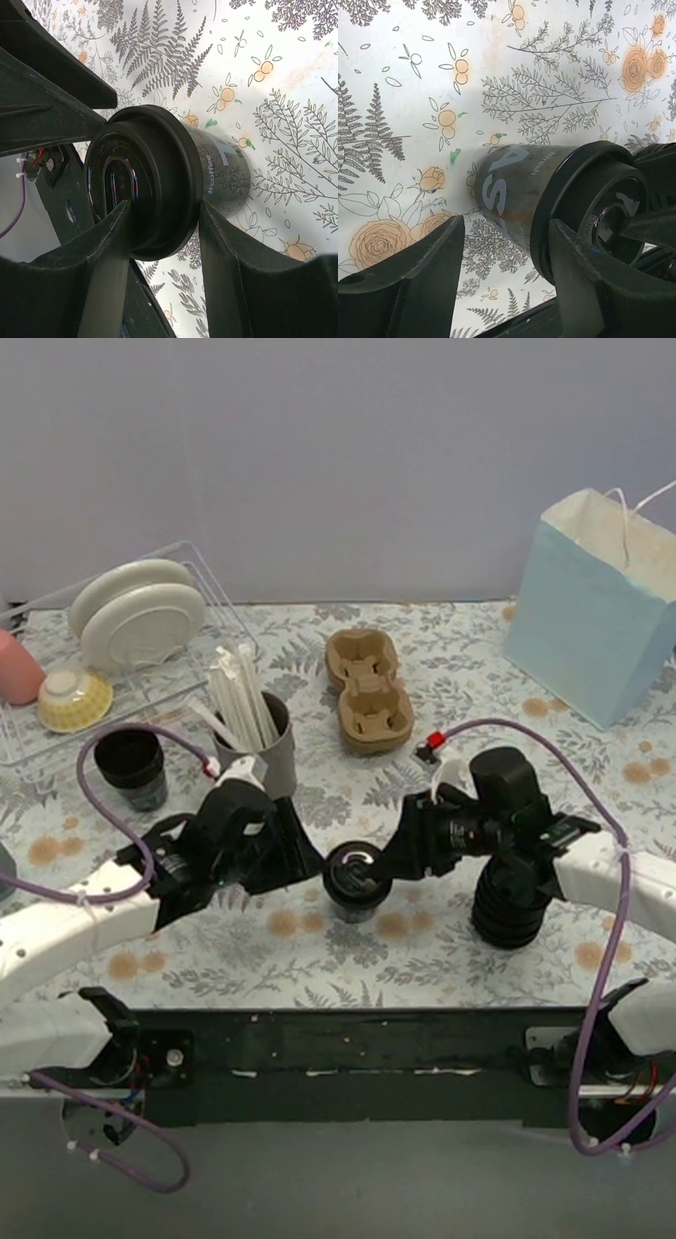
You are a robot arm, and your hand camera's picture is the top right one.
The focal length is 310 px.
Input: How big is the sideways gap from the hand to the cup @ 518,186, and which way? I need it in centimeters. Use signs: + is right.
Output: 0.7
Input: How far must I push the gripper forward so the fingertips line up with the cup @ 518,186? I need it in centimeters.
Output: 3.1
